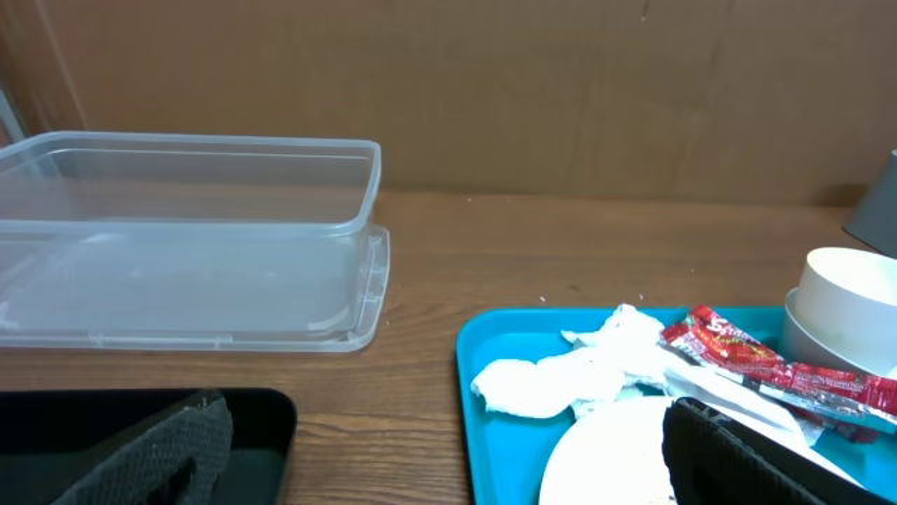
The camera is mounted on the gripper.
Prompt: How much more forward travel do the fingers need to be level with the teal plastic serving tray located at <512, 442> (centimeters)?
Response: 13.0 cm

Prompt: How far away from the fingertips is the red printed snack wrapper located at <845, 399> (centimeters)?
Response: 31.6 cm

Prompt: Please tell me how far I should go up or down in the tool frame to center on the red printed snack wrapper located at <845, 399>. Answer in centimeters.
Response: down: 13.3 cm

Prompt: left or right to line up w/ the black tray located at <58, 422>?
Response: left

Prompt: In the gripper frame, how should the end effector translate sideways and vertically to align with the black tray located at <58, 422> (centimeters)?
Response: left: 21.7 cm, down: 12.2 cm

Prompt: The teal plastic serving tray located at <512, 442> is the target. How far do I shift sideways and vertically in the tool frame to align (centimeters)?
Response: right: 3.8 cm, down: 15.6 cm

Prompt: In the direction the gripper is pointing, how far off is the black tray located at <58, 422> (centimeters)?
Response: 11.2 cm

